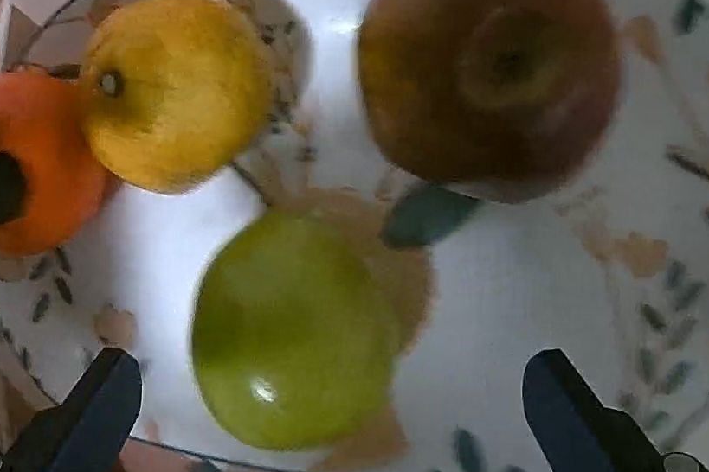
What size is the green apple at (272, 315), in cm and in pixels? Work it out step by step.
Real span ≈ 5.7 cm
Edges: (221, 246), (358, 432)
Span in the image = √((358 - 221)² + (432 - 246)²) = 231 px
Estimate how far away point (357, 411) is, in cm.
12.0
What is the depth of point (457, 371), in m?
0.151
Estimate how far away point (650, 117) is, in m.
0.135
